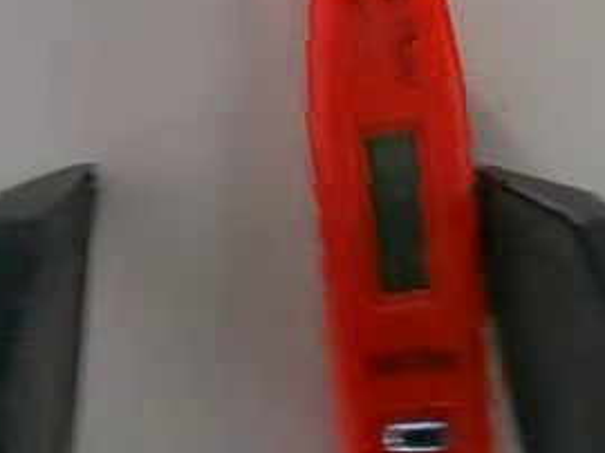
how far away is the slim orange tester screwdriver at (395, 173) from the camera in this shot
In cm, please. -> Maybe 9.3 cm.
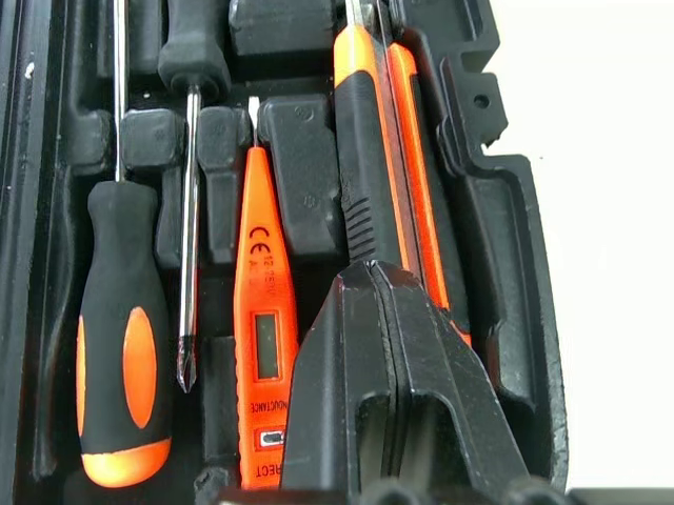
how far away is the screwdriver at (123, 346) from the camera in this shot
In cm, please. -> Maybe 10.7 cm.
